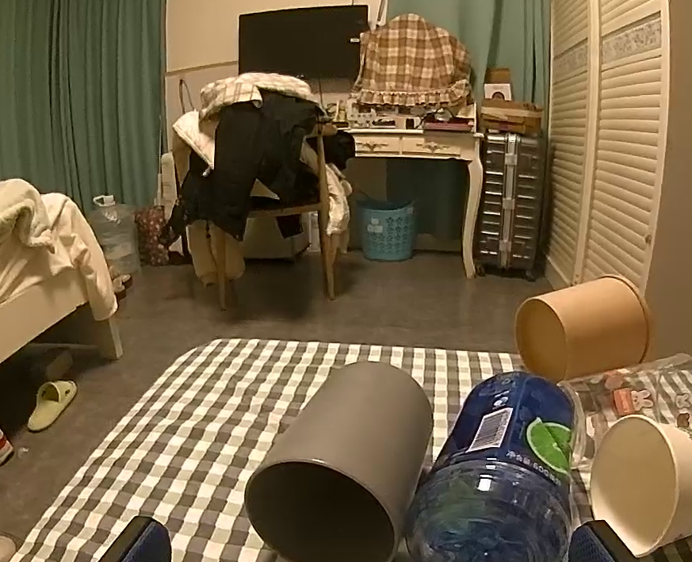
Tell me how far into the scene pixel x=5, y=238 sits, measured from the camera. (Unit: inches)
about 42 inches
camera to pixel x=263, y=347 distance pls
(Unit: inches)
about 17 inches
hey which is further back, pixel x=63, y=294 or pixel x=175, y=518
pixel x=63, y=294
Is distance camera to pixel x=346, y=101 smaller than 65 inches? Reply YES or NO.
NO
